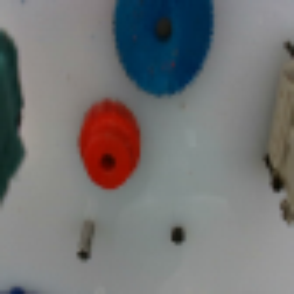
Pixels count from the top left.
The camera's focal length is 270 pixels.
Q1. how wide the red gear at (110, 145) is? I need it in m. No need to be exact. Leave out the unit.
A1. 0.05

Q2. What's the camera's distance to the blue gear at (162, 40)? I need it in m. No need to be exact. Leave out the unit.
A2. 0.20

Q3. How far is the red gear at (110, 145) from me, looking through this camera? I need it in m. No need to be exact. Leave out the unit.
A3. 0.22

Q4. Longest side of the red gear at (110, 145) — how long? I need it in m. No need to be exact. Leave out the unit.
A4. 0.08

